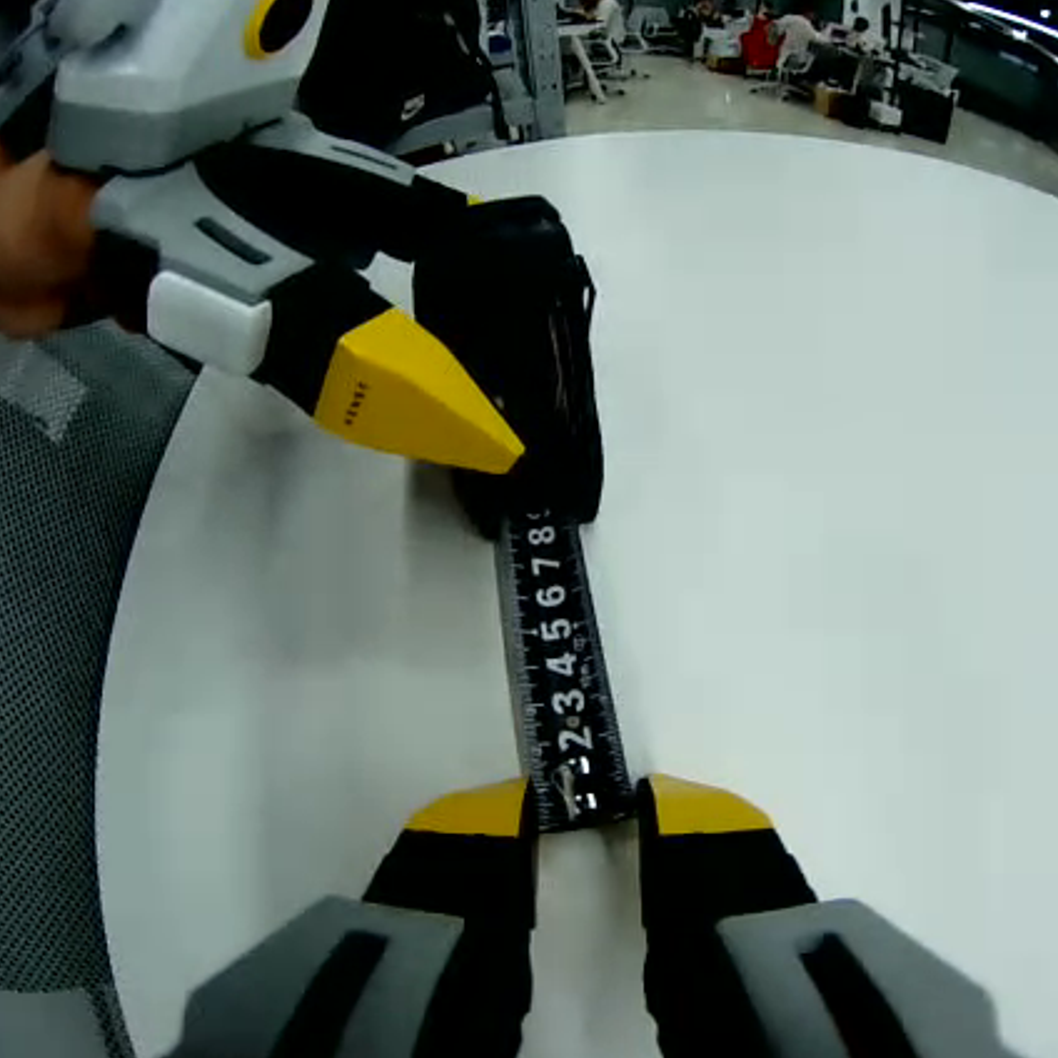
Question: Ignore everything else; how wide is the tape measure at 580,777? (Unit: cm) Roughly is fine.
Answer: 2 cm

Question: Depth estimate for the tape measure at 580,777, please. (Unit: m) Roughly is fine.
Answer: 0.11 m

